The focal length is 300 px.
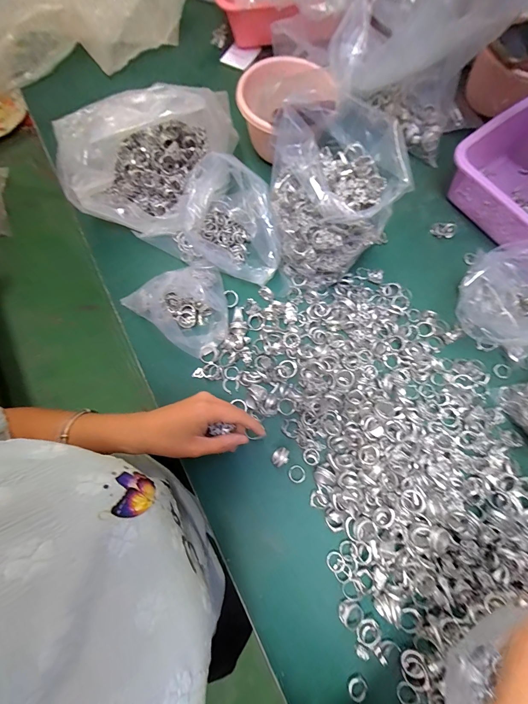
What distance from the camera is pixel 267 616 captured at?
13.29 inches

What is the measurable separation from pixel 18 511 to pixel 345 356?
1.161ft

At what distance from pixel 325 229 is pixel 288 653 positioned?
1.567ft

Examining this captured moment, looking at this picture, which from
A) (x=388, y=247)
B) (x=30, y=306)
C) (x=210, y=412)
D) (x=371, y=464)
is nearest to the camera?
(x=210, y=412)

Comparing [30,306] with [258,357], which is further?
[30,306]

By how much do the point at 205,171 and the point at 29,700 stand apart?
0.451 metres

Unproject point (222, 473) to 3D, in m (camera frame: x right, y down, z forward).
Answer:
(-0.051, 0.149, 0.369)

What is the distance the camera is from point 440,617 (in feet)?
1.078

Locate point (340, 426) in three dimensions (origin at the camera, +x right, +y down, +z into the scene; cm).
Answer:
(9.7, 9.5, 38.3)

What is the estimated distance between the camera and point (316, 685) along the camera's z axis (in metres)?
0.318

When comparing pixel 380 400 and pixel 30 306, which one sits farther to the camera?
pixel 30 306

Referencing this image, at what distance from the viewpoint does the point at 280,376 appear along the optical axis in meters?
0.404

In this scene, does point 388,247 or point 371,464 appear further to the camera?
point 388,247

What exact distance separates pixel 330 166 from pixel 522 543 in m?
0.479

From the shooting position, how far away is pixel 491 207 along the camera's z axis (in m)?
0.477

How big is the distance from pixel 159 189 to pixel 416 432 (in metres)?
0.479

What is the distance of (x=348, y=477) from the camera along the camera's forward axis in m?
0.367

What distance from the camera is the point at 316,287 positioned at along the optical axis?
0.437 m

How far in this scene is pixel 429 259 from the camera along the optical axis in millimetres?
478

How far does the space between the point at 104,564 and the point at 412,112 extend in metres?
0.716

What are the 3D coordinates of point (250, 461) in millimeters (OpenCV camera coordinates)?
(-17, 137, 375)

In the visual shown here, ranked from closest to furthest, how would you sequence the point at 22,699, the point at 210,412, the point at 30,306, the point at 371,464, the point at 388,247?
the point at 22,699 → the point at 210,412 → the point at 371,464 → the point at 388,247 → the point at 30,306

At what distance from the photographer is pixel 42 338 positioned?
1.161 m
